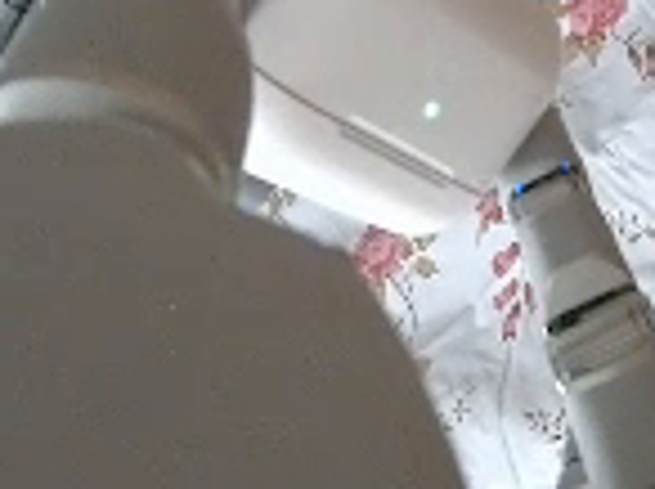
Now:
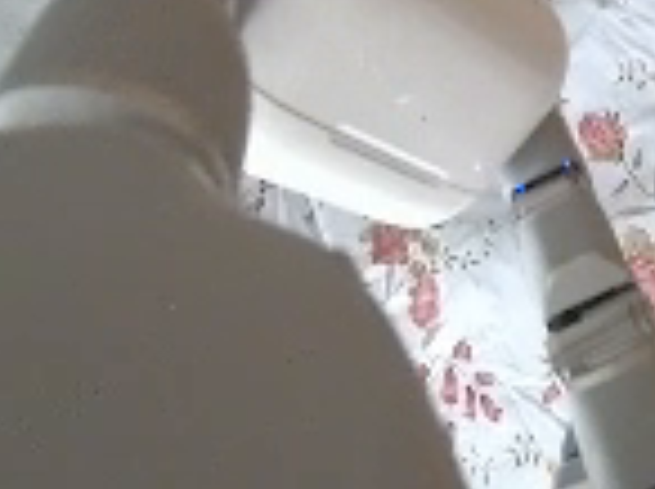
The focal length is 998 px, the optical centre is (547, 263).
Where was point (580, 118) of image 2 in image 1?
hidden
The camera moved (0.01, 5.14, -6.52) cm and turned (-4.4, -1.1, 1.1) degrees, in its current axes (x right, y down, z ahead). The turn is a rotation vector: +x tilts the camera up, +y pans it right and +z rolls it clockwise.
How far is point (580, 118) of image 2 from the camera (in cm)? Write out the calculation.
Same point in image 1: hidden, so can't triangulate
Depth ≈ 73.9 cm
